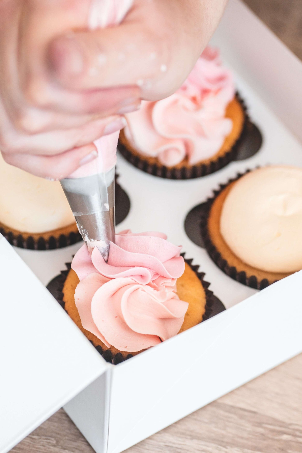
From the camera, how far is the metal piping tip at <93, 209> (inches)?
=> 10.5 inches
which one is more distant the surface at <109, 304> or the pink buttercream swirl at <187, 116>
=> The pink buttercream swirl at <187, 116>
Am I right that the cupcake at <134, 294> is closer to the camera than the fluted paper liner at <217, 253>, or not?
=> Yes
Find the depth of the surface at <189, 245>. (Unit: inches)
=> 14.1 inches
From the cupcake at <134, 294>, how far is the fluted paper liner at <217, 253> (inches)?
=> 2.7 inches
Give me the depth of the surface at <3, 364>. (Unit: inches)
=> 9.7 inches
